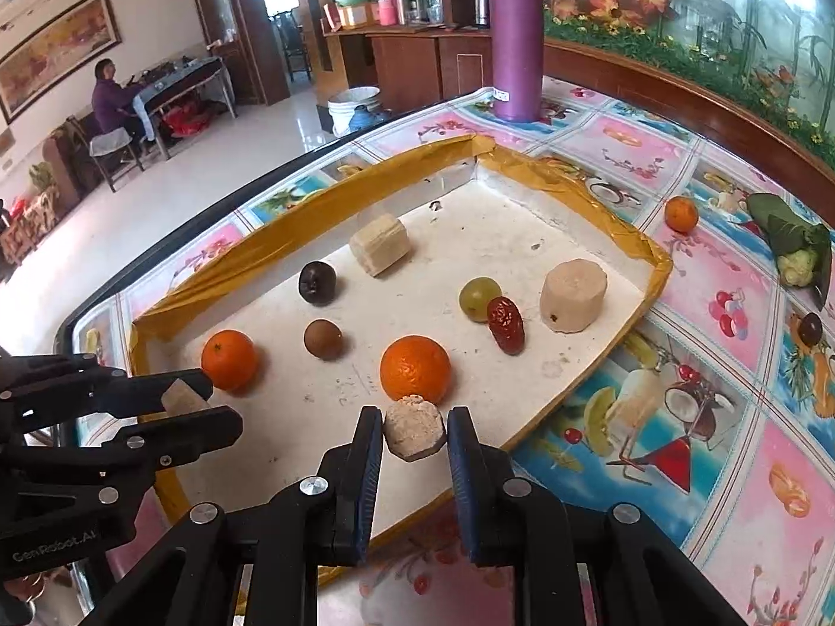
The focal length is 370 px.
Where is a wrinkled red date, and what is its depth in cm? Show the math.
Location: (506, 326)
Endpoints: (498, 297), (513, 354)
Apparent size = √((513 − 498)² + (354 − 297)²) = 59 px
Real size ≈ 3.2 cm
Distance = focal length × real size / apparent size = 370 × 3.2 / 59 = 20.1 cm
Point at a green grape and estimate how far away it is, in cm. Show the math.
Location: (477, 292)
Endpoints: (467, 316), (489, 278)
Apparent size = √((489 − 467)² + (316 − 278)²) = 44 px
Real size ≈ 2.5 cm
Distance = focal length × real size / apparent size = 370 × 2.5 / 44 = 21.0 cm
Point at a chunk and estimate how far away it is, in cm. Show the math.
Location: (381, 243)
Endpoints: (367, 225), (394, 262)
Apparent size = √((394 − 367)² + (262 − 225)²) = 46 px
Real size ≈ 3.0 cm
Distance = focal length × real size / apparent size = 370 × 3.0 / 46 = 24.1 cm
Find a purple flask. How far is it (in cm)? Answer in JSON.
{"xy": [520, 43], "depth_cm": 31.2}
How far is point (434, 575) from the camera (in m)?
0.13
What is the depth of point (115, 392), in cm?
11.8
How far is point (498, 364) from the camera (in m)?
0.19
